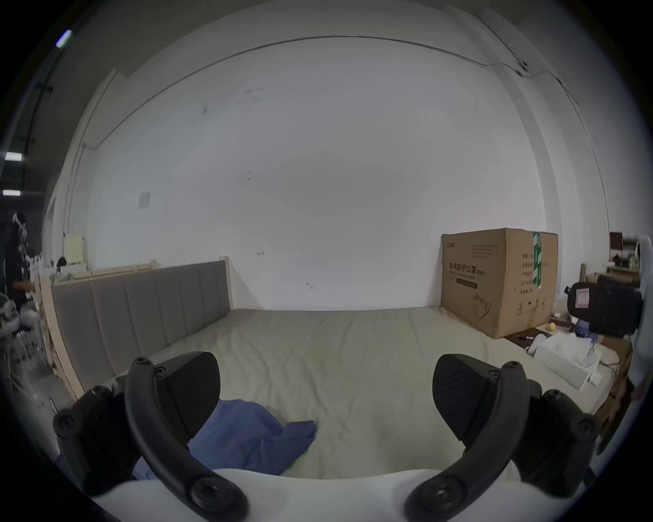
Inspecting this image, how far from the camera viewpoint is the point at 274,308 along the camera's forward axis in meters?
1.29

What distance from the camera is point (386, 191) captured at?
3.904 feet

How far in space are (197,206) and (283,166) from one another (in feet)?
2.50

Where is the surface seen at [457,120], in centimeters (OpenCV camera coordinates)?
(109.4, -118.6, 107.4)

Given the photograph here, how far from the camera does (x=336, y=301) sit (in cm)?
125.8

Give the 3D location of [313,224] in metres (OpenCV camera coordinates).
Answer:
(-0.087, -0.243, 1.236)

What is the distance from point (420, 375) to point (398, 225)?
938 millimetres

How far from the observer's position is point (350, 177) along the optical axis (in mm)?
1199

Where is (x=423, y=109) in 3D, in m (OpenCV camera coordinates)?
(0.778, -1.225, 1.099)

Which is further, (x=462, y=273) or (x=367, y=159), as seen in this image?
(x=367, y=159)

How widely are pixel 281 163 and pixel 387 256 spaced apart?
967 mm

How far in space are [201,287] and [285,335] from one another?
0.56 metres

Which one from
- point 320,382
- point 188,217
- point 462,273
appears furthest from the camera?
point 188,217

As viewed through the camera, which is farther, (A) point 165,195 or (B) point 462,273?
(A) point 165,195

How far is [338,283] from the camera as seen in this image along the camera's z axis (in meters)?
1.25

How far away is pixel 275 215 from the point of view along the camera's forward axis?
1245 mm

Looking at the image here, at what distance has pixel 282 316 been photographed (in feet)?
3.70

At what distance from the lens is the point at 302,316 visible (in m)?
1.12

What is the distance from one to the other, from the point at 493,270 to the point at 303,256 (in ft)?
3.56

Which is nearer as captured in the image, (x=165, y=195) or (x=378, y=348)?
(x=378, y=348)

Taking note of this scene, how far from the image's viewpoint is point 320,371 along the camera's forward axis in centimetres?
57.1

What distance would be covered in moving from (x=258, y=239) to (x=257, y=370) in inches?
35.69

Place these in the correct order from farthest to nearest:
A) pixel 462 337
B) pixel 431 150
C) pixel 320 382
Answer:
pixel 431 150
pixel 462 337
pixel 320 382
